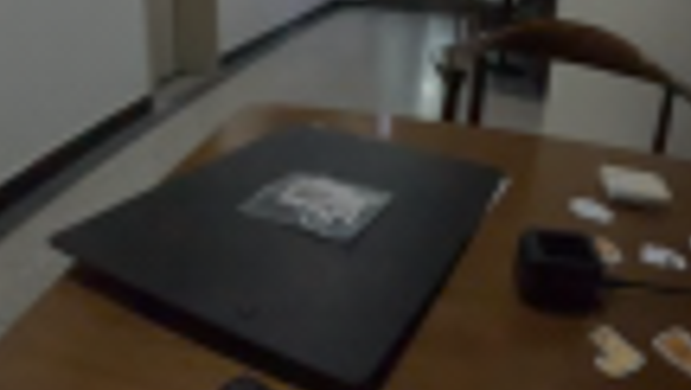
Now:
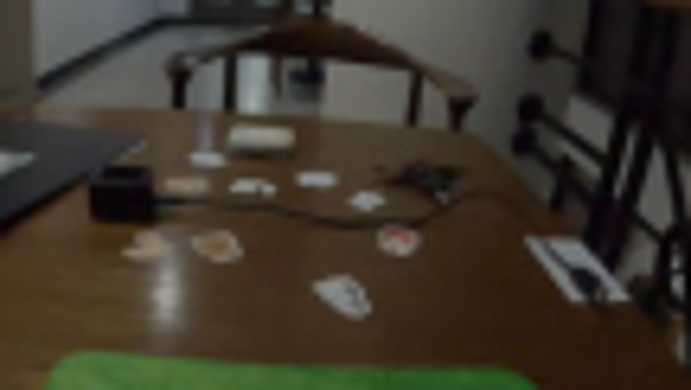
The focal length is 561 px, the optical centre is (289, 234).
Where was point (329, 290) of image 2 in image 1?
out of view
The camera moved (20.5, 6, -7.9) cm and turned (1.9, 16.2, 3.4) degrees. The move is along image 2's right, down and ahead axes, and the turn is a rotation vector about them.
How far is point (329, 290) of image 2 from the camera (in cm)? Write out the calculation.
Same point in image 1: out of view, so can't triangulate
Depth ≈ 35.6 cm
